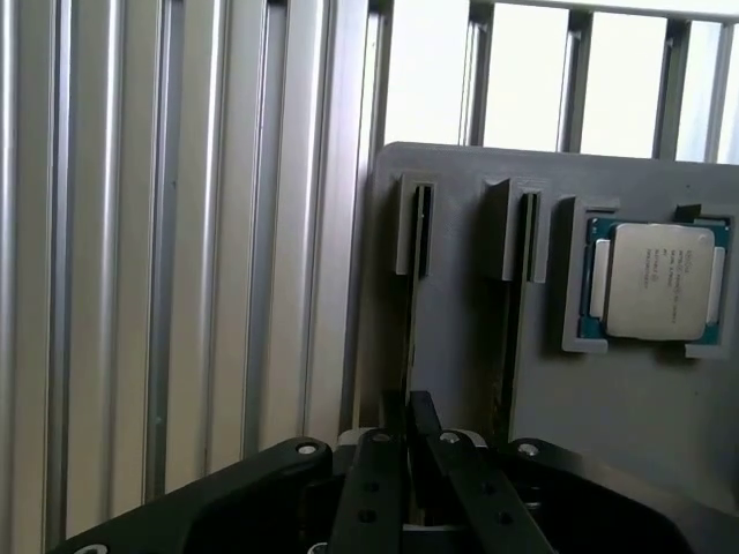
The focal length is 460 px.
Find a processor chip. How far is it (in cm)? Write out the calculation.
Pixel: (661, 262)
Edges: (653, 340), (665, 225)
Apparent span = sqrt((665 - 653)**2 + (340 - 225)**2) = 116 px
Actual span ~ 4.2 cm
Distance from the camera = focal length * actual span / apparent span = 460 * 4.2 / 116 = 16.7 cm
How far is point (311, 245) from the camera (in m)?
0.183
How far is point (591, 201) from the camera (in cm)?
16.6
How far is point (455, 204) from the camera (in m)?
0.175
